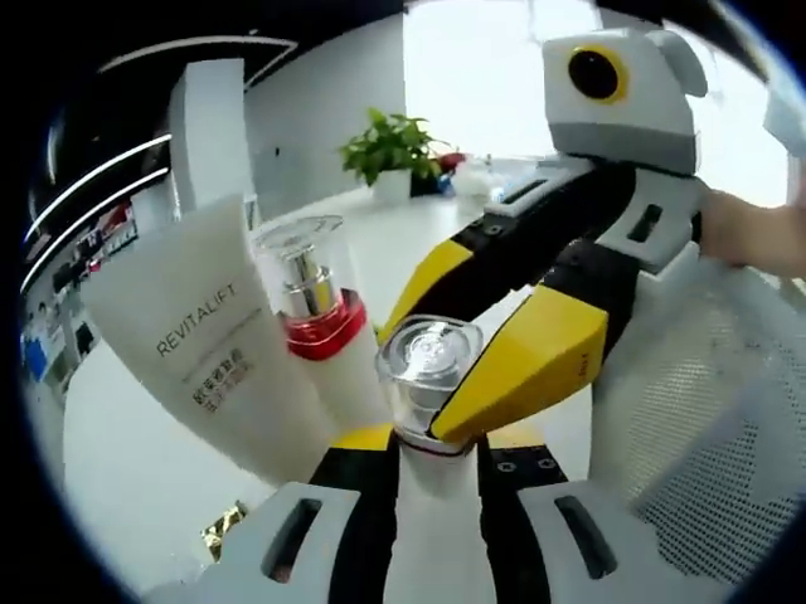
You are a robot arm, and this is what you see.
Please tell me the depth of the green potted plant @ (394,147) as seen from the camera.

Along the camera's viewing axis, the green potted plant @ (394,147) is 0.758 metres out.

